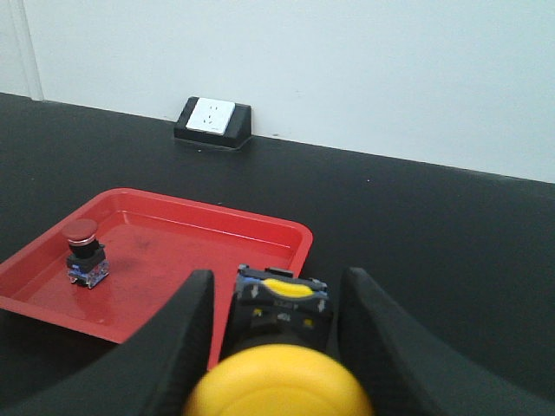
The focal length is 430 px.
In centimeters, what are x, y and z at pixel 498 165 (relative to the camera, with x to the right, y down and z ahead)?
(43.2, -5.7, 84.7)

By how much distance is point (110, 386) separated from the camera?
2.83 inches

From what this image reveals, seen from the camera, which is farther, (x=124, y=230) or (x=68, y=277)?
(x=124, y=230)

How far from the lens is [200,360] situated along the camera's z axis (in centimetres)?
9.6

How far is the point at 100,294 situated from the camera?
508 mm

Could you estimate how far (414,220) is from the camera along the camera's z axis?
0.690 meters

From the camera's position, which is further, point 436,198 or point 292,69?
point 292,69

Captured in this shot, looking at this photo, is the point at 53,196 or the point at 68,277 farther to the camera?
the point at 53,196

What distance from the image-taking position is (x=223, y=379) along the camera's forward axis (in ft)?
0.274

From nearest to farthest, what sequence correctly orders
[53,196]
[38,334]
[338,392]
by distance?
[338,392]
[38,334]
[53,196]

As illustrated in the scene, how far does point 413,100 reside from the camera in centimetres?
83.8

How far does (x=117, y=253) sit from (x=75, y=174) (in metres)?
0.266

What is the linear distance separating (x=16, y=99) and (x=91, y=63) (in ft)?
0.795

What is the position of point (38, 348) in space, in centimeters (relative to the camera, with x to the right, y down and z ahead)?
(-24.2, 15.8, 44.1)

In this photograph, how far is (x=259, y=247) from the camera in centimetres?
60.3

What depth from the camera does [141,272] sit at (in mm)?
545

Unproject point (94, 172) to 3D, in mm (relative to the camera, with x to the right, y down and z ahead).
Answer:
(-330, -40, 780)

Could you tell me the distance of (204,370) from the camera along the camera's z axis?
99mm

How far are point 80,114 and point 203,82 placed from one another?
31.4cm

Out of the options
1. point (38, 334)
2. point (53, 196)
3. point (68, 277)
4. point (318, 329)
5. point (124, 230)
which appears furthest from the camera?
point (53, 196)

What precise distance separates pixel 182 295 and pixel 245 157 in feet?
2.538

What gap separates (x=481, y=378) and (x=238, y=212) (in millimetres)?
557

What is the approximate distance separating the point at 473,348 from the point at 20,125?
0.966 metres
